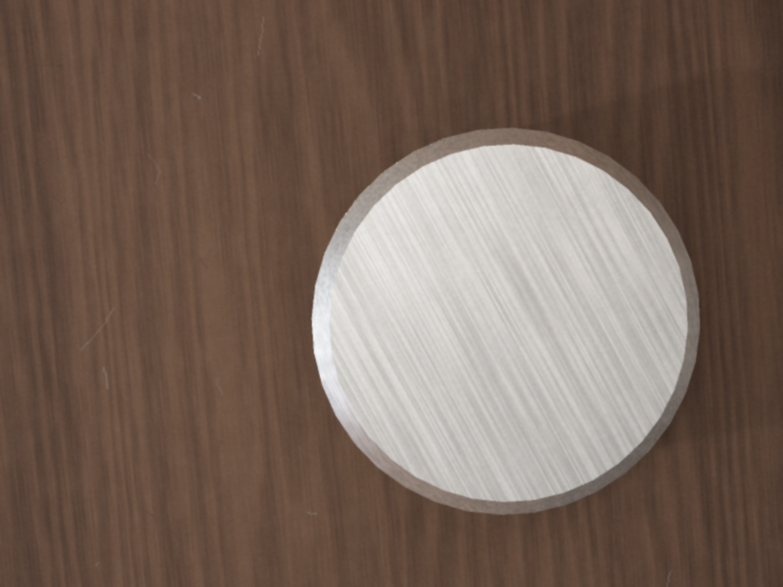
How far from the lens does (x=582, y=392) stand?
196 mm

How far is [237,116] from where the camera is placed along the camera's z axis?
0.227m

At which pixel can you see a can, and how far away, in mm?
[505,321], 195 mm

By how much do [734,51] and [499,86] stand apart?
5.9cm

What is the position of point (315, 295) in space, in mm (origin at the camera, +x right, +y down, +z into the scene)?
(-17, 1, 198)

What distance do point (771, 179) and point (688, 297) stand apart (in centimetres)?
5.4

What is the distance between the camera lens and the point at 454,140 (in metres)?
0.196

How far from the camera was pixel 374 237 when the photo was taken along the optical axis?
19.4 centimetres

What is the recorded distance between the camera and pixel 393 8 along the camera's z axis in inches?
8.90

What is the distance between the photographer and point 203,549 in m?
0.233

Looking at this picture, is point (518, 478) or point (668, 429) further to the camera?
point (668, 429)

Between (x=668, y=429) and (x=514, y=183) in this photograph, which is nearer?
(x=514, y=183)

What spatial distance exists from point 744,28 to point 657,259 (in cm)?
7.4

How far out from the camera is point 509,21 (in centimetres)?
22.6

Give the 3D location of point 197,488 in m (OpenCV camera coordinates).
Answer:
(-0.050, 0.050, 0.232)

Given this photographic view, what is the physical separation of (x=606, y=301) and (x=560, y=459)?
35 mm

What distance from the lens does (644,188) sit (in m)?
0.197
